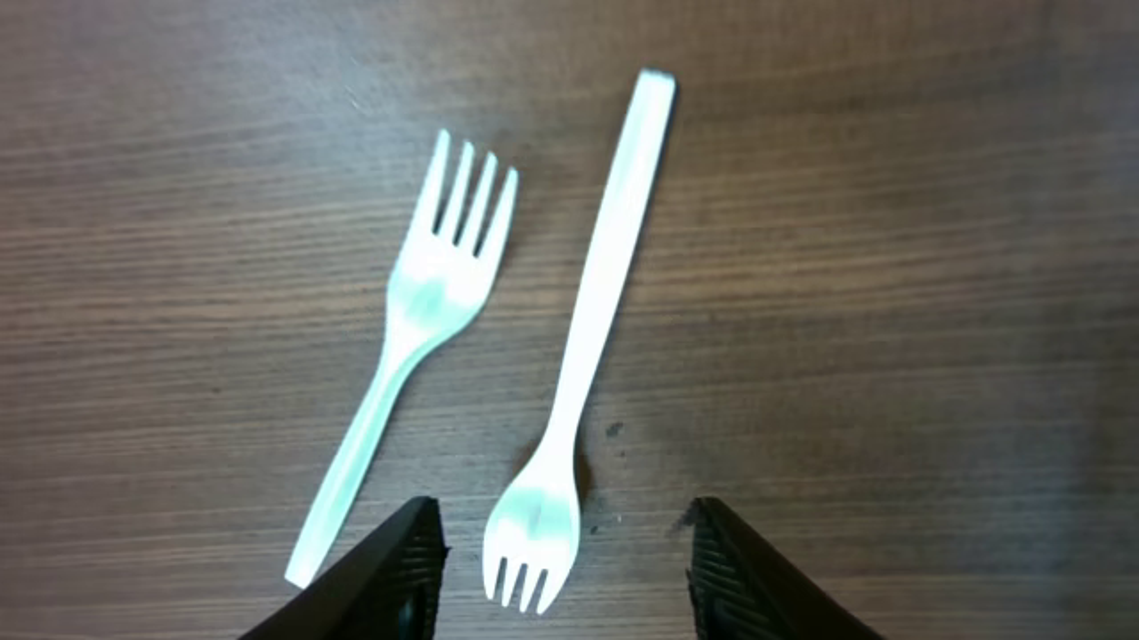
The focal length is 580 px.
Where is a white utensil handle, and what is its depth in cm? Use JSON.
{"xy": [646, 118], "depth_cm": 14.3}
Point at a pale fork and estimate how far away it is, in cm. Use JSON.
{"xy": [440, 281], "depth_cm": 16.0}
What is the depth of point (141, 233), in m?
0.17
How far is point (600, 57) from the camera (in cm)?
14.2
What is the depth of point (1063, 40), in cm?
12.8
